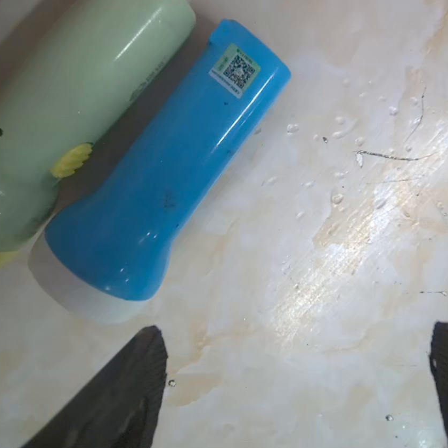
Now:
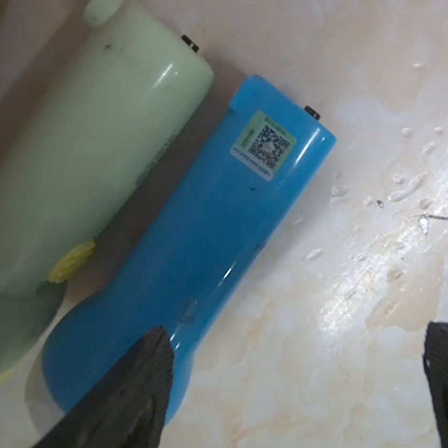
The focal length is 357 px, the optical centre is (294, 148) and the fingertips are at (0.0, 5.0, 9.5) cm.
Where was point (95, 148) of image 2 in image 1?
[103, 62]
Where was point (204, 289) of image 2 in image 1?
[185, 180]
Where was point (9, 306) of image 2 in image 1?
[20, 190]
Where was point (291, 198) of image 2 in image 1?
[256, 115]
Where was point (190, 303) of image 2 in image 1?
[173, 192]
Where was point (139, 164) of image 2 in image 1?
[135, 80]
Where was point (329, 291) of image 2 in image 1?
[284, 213]
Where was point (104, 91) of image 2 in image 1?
[113, 15]
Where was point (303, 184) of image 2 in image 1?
[266, 106]
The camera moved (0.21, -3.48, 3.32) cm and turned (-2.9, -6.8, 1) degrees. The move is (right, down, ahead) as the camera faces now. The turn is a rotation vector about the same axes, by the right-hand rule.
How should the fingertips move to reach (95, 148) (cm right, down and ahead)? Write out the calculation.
In image 1: (103, 62)
Lens distortion: small
Without the rotation = (103, 62) rotated by (2.9, 6.8, -1) degrees = (151, 51)
Parallax in y = 51 − 148 = -97 px
Pixels from centre = 51 − 148 = -97 px
Depth = (focal length × move down − pixels from centre × move ahead) ÷ parallax = (357 × (-3.48) − (-97) × 3.32) ÷ (-97) = (-1242.36 − (-322.04)) ÷ (-97) = -920.32 ÷ (-97) = 9.5 cm
Right of the camera = (x − centre x) × depth ÷ focal length = (95 − 294) × 9.5 ÷ 357 = -5.3 cm
Down from the camera = (y − centre y) × depth ÷ focal length = (148 − 148) × 9.5 ÷ 357 = 0.0 cm
Offset = (right, down, depth) − fingertips = (-5.3, 0.0, 9.5) − (0.0, 5.0, 9.5) = (-5.3, -5.0, 0.0) cm
Would the fingertips close on that exact spot? no
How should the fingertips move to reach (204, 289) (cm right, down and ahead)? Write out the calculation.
In image 1: (185, 180)
Lens distortion: small
Without the rotation = (185, 180) rotated by (2.9, 6.8, -1) degrees = (231, 163)
Parallax in y = 163 − 289 = -126 px
Pixels from centre = 163 − 148 = 15 px
Depth = (focal length × move down − pixels from centre × move ahead) ÷ parallax = (357 × (-3.48) − 15 × 3.32) ÷ (-126) = (-1242.36 − 49.8) ÷ (-126) = -1292.16 ÷ (-126) = 10.3 cm
Right of the camera ≈ -2.6 cm
Down from the camera ≈ 3.8 cm
Offset = (right, down, depth) − fingertips = (-2.6, 3.8, 10.3) − (0.0, 5.0, 9.5) = (-2.6, -1.2, 0.8) cm
Would the fingertips close on that exact spot? maybe
